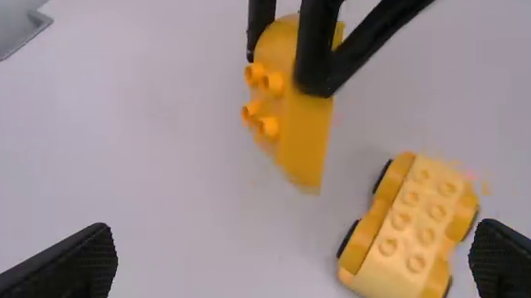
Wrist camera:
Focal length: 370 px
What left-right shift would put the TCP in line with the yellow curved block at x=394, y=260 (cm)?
Right by 5.3 cm.
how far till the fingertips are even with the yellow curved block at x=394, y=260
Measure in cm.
~6.8 cm.
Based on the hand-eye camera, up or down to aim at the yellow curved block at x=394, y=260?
Down.
